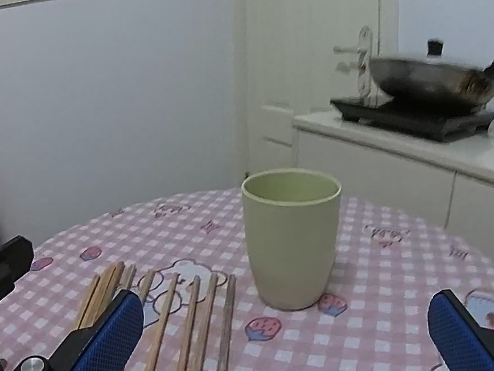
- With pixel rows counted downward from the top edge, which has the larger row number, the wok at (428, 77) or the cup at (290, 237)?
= the cup
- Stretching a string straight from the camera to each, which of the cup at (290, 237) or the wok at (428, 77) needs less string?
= the cup
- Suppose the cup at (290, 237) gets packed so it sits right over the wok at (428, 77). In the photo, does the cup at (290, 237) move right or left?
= right
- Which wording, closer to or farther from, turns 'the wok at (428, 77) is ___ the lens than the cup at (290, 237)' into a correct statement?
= farther from
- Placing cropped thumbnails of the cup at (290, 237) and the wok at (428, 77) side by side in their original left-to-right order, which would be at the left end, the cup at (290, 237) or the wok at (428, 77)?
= the cup
